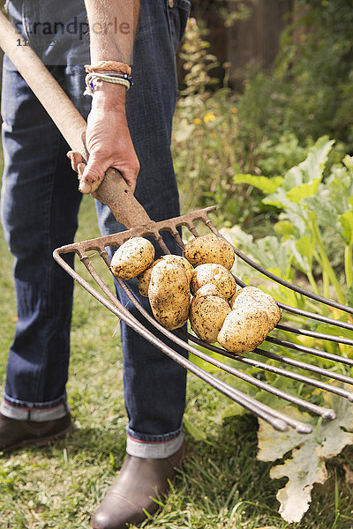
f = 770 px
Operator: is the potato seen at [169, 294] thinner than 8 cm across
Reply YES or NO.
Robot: YES
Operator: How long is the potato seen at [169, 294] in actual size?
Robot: 10 cm
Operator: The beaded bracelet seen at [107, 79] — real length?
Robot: 8 cm
